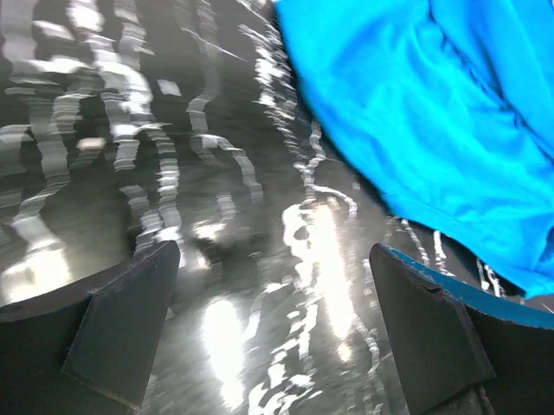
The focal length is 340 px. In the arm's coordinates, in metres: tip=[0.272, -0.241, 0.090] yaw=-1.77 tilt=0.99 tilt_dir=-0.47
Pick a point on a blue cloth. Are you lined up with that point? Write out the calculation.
Blue cloth: at (429, 91)
Going straight down, the gripper lands at: (229, 248)
Offset right in the picture ≈ 0.156 m
Offset up in the picture ≈ 0.126 m
Picture right, in the arm's axes = (cos(yaw), sin(yaw)) = (cos(-1.77), sin(-1.77)) = (-0.198, -0.980)
Picture up, in the arm's axes = (-sin(yaw), cos(yaw)) = (0.980, -0.198)
Move = offset right * picture right + offset up * picture up = 0.156 * (-0.198, -0.980) + 0.126 * (0.980, -0.198) = (0.093, -0.178) m
New position = tip + move = (0.272, -0.241) + (0.093, -0.178) = (0.365, -0.419) m
Length of the move = sqrt(0.093^2 + (-0.178)^2) = 0.201 m
Lined up (within 0.02 m)? 0.201 >= 0.02, so no
